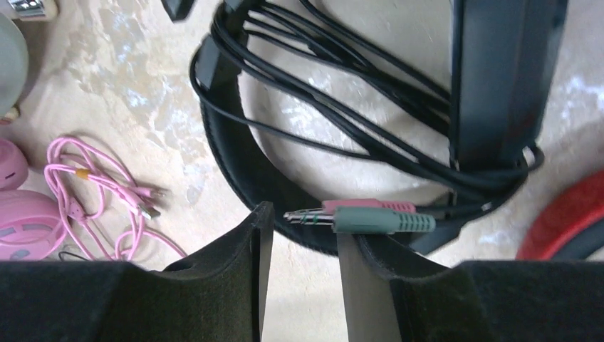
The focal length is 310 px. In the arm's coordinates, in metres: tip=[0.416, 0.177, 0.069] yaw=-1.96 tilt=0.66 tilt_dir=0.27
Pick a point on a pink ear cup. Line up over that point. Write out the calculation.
Pink ear cup: at (13, 162)
Where the gripper would land: (344, 168)
Error right in the picture ≈ -0.356 m
Error up in the picture ≈ -0.038 m
Picture right, in the arm's axes = (cos(yaw), sin(yaw)) = (cos(-1.96), sin(-1.96)) = (-0.379, -0.925)
Picture up, in the arm's axes = (-sin(yaw), cos(yaw)) = (0.925, -0.379)
Move = error right × picture right + error up × picture up = -0.356 × (-0.379, -0.925) + (-0.038) × (0.925, -0.379) = (0.100, 0.344) m
New position = tip + move = (0.416, 0.177) + (0.100, 0.344) = (0.516, 0.521) m
Distance to move = √(0.100² + 0.344²) = 0.358 m
Lined up before moving (within 0.02 m)? 0.358 ≥ 0.02, so no
